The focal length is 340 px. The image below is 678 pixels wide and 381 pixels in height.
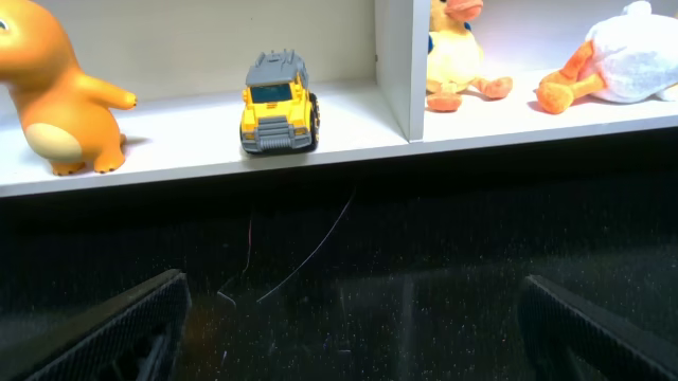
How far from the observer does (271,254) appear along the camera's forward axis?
0.335 meters

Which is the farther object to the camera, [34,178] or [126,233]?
[126,233]

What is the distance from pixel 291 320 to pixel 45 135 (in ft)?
0.800

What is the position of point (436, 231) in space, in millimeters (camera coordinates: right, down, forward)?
(105, 40, 341)

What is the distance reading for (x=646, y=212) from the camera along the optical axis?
0.336 m

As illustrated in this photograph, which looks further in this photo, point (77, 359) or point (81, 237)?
point (81, 237)

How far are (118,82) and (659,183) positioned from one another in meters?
0.647

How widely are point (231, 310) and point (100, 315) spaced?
8.73 inches

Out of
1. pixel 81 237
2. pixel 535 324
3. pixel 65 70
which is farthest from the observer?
pixel 81 237

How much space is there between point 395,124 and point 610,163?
11.30 inches

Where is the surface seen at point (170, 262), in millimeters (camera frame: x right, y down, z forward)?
(-159, 71, 337)

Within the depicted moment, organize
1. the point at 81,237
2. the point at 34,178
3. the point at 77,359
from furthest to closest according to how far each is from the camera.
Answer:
1. the point at 81,237
2. the point at 34,178
3. the point at 77,359

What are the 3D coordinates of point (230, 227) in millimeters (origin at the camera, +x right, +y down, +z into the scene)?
(-111, 39, 376)

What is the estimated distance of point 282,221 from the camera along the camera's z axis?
1.231 ft

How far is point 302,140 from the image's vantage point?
10.04 inches

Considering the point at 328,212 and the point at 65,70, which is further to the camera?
the point at 328,212

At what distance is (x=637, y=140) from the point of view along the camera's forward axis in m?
0.443

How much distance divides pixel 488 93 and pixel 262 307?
11.53 inches

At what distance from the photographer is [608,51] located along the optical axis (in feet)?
0.961

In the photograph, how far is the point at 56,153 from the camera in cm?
27.9

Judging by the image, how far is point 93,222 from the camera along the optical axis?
15.85 inches

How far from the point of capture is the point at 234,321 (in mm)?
274

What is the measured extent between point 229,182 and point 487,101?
0.318 metres
